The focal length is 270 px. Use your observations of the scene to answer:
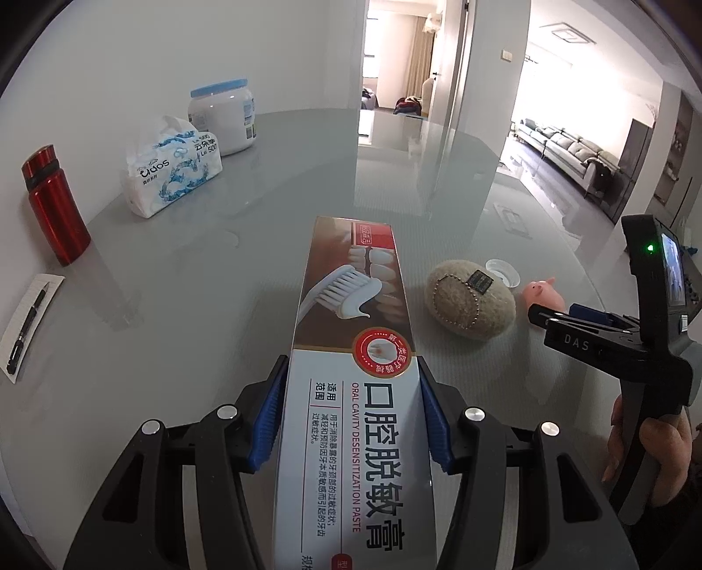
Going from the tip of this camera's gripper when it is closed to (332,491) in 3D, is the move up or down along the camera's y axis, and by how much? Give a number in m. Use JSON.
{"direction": "down", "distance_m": 0.026}

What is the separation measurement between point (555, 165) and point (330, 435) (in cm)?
599.7

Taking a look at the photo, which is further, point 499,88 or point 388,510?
point 499,88

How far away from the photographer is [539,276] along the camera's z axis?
26.4 cm

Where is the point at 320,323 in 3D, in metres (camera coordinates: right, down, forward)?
(-0.013, 0.012, 0.112)

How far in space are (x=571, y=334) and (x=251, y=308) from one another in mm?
244

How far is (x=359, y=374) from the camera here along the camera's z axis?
98 mm

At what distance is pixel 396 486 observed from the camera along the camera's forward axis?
0.069m

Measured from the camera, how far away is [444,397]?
8.6 centimetres

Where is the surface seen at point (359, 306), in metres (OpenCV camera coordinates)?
(0.003, 0.005, 0.119)

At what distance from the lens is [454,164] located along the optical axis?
0.485 metres

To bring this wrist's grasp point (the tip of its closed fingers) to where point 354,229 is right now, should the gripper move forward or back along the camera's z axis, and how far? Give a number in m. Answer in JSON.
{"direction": "forward", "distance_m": 0.026}

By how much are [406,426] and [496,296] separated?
134mm

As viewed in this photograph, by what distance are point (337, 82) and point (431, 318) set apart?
6.915 ft

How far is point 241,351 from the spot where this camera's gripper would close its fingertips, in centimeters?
9.6

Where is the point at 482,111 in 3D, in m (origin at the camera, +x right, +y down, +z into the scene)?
(0.997, -1.402, 1.533)

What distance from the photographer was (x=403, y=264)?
0.256 m

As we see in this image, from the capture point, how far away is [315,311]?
11.5 cm

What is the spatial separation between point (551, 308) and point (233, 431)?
254 millimetres

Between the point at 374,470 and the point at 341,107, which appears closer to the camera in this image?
the point at 374,470

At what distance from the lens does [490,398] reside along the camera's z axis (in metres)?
0.166

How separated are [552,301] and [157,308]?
36.1 centimetres

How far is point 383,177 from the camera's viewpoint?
39.5cm

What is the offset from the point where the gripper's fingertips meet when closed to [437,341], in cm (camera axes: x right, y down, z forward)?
(6.6, 0.2, 6.8)

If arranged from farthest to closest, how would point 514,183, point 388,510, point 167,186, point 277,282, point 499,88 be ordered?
point 499,88 > point 514,183 > point 167,186 > point 277,282 > point 388,510

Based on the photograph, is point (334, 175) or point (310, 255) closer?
point (310, 255)

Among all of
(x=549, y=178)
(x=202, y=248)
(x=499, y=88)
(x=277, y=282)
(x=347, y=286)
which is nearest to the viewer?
(x=347, y=286)
